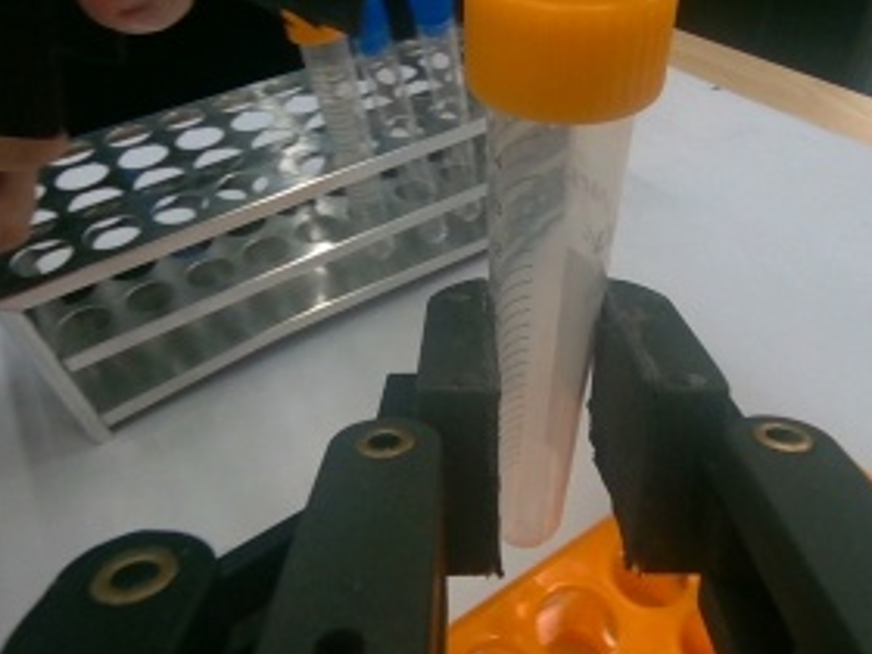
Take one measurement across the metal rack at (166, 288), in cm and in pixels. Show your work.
Real span ≈ 17.4 cm
Edge pixels: (11, 328), (440, 114)
Span in the image = √((440 - 11)² + (328 - 114)²) = 479 px
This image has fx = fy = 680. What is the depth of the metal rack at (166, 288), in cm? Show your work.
Distance = focal length · real span / span in the image = 680 · 17.4 / 479 = 24.7 cm
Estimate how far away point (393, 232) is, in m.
0.284
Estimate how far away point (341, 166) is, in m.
0.257
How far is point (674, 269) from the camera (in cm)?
31.6
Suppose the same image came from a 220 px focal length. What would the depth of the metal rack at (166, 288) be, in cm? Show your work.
Distance = focal length · real span / span in the image = 220 · 17.4 / 479 = 8.0 cm
